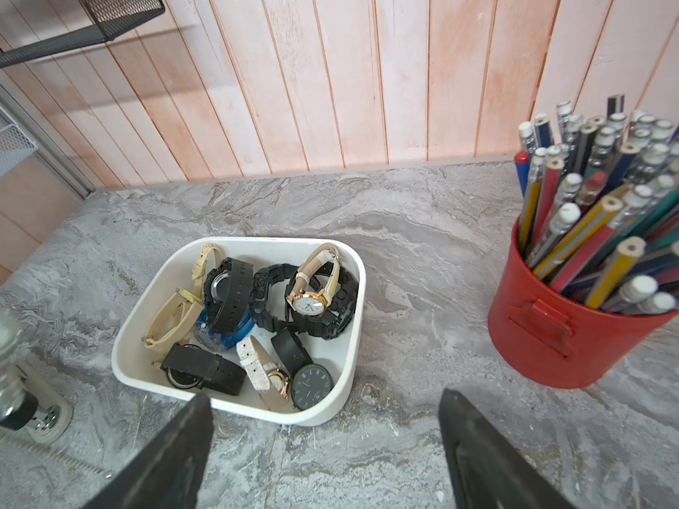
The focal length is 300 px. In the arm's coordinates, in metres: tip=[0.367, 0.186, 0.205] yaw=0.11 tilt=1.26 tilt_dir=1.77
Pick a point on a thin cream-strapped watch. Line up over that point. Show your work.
Thin cream-strapped watch: pixel (309, 303)
Where the gripper would land: (393, 497)
Offset right in the picture ≈ -0.053 m
Offset up in the picture ≈ 0.125 m
Picture right, in the arm's axes = (cos(yaw), sin(yaw)) = (cos(0.11), sin(0.11)) = (0.994, 0.110)
Picture up, in the arm's axes = (-sin(yaw), cos(yaw)) = (-0.110, 0.994)
Move = offset right × picture right + offset up × picture up = -0.053 × (0.994, 0.110) + 0.125 × (-0.110, 0.994) = (-0.066, 0.118) m
New position = tip + move = (0.367, 0.186) + (-0.066, 0.118) = (0.301, 0.304) m
Distance to move = √((-0.066)² + 0.118²) = 0.135 m
Already lined up (within 0.02 m)? 0.135 ≥ 0.02, so no
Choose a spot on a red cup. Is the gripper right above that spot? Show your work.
Red cup: pixel (563, 342)
Where the gripper would land: (393, 497)
Offset right in the picture ≈ 0.128 m
Offset up in the picture ≈ 0.063 m
Picture right, in the arm's axes = (cos(yaw), sin(yaw)) = (cos(0.11), sin(0.11)) = (0.994, 0.110)
Picture up, in the arm's axes = (-sin(yaw), cos(yaw)) = (-0.110, 0.994)
Move = offset right × picture right + offset up × picture up = 0.128 × (0.994, 0.110) + 0.063 × (-0.110, 0.994) = (0.120, 0.077) m
New position = tip + move = (0.367, 0.186) + (0.120, 0.077) = (0.487, 0.263) m
Distance to move = √(0.120² + 0.077²) = 0.143 m
Lined up (within 0.02 m)? 0.143 ≥ 0.02, so no
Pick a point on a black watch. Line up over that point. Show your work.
Black watch: pixel (230, 300)
Where the gripper would land: (393, 497)
Offset right in the picture ≈ -0.129 m
Offset up in the picture ≈ 0.132 m
Picture right, in the arm's axes = (cos(yaw), sin(yaw)) = (cos(0.11), sin(0.11)) = (0.994, 0.110)
Picture up, in the arm's axes = (-sin(yaw), cos(yaw)) = (-0.110, 0.994)
Move = offset right × picture right + offset up × picture up = -0.129 × (0.994, 0.110) + 0.132 × (-0.110, 0.994) = (-0.143, 0.117) m
New position = tip + move = (0.367, 0.186) + (-0.143, 0.117) = (0.224, 0.303) m
Distance to move = √((-0.143)² + 0.117²) = 0.185 m
Already lined up (within 0.02 m)? 0.185 ≥ 0.02, so no
